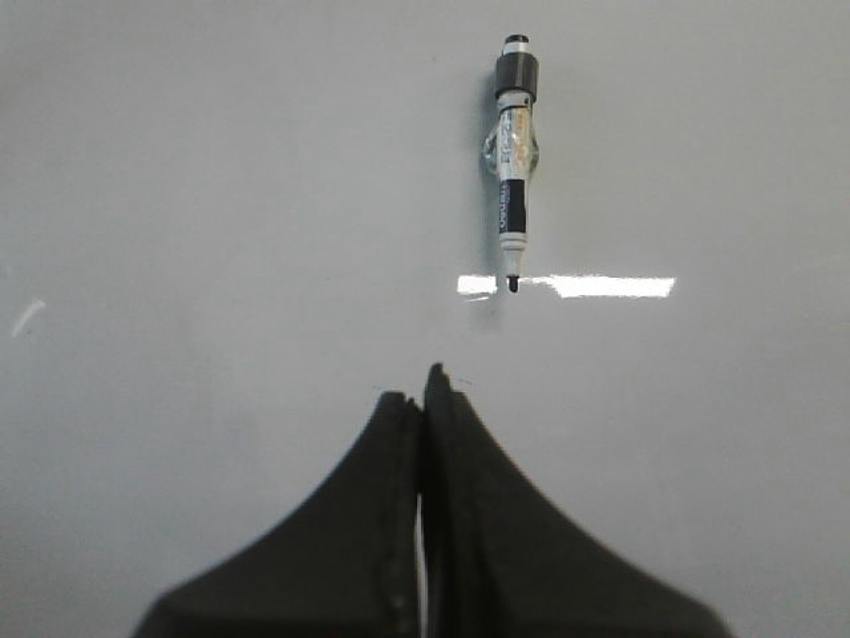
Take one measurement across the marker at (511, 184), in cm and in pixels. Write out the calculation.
Real size ≈ 13.6 cm
Edge pixels: (511, 36), (511, 290)
Size in pixels = 290 − 36 = 254 px
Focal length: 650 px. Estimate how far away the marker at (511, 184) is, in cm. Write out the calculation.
Distance from the camera = focal length × real size ÷ size in pixels = 650 × 13.6 ÷ 254 = 34.8 cm
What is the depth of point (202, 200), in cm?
36.1
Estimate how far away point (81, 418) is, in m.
0.352
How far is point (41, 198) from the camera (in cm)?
35.9
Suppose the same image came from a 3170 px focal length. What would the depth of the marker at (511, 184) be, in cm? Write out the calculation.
Distance from the camera = focal length × real size ÷ size in pixels = 3170 × 13.6 ÷ 254 = 169.7 cm
